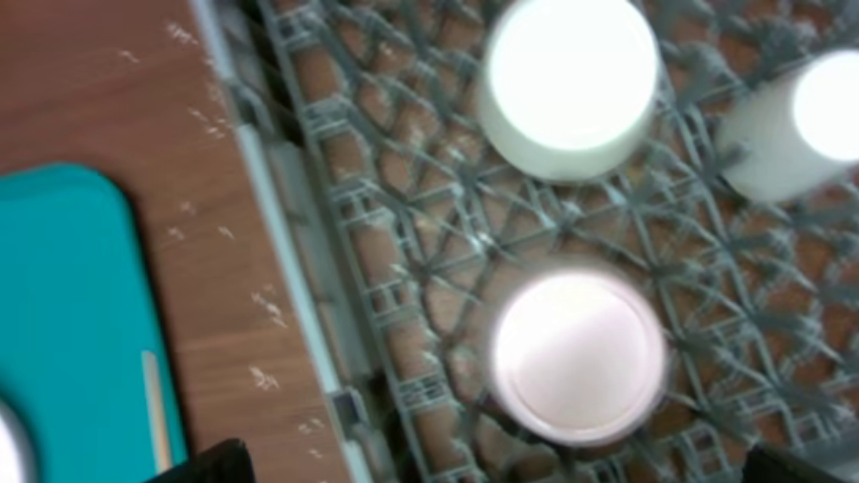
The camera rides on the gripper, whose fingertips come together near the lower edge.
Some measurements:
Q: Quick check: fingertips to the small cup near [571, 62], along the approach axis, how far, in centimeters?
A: Still 23.8 cm.
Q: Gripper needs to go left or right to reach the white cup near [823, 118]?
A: It's right for the white cup near [823, 118].
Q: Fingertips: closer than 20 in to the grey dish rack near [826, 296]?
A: Yep
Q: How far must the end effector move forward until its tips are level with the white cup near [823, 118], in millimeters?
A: Something like 195 mm.
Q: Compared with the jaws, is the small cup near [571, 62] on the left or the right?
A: Right, no doubt.
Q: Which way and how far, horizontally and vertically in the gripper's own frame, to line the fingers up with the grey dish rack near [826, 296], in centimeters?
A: Move 22.7 cm to the right and 8.4 cm down.
